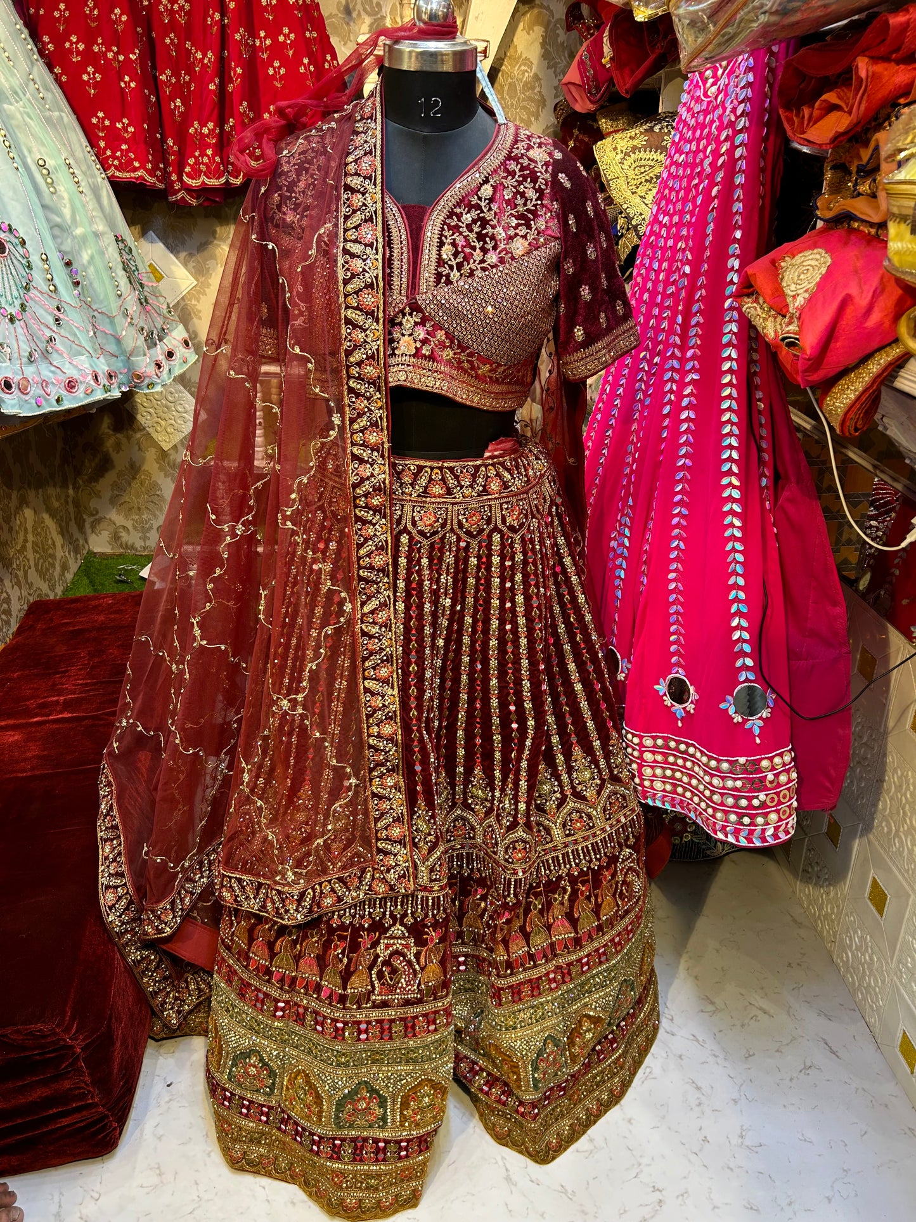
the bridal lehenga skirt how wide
0.57 m
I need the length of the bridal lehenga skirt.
1.05 m
